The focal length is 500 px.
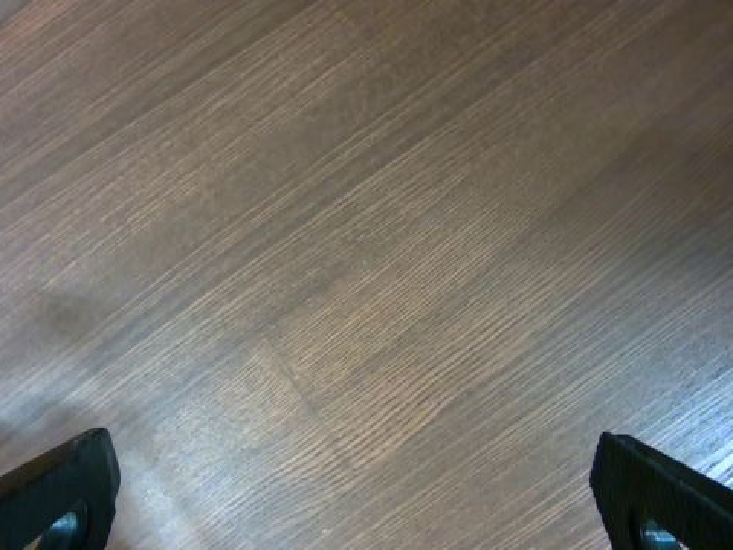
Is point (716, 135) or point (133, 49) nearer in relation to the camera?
point (716, 135)

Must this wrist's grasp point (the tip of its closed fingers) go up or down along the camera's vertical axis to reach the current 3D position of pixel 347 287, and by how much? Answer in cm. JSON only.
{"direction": "up", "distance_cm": 2.7}

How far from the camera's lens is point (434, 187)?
12.23 inches

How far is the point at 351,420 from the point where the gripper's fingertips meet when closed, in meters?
0.211

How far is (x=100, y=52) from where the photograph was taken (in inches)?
13.16

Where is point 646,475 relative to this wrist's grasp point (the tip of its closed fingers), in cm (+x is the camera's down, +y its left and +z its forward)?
(-0.2, -4.5, -1.6)

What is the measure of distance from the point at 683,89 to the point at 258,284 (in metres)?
0.293

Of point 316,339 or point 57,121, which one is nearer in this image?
point 316,339

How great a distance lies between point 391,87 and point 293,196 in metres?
0.095

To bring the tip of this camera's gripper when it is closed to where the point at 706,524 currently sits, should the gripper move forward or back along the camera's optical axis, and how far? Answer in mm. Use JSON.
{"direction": "back", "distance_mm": 29}

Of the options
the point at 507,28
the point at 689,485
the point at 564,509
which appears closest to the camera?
the point at 689,485

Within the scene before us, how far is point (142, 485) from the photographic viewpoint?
0.302 meters

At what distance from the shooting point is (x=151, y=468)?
30.2 cm

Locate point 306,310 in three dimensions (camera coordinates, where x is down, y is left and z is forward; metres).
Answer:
(0.022, 0.037, 0.307)

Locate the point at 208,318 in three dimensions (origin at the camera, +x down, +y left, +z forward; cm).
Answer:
(2.7, 9.9, 31.0)

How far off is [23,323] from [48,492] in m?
0.299

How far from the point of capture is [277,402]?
302mm

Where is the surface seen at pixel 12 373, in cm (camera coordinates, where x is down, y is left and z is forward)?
(6.3, 22.6, 31.4)

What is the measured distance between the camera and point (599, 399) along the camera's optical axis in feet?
0.955

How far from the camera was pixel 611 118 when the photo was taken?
309 mm

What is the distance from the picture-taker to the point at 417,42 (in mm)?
322

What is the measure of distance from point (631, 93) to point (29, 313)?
1.342 feet

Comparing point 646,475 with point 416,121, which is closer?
point 646,475

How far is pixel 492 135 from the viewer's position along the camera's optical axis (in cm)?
31.2

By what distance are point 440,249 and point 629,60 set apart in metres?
0.172

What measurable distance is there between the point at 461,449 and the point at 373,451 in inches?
2.06

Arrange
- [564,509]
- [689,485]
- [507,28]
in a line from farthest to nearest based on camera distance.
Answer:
[507,28] > [564,509] > [689,485]
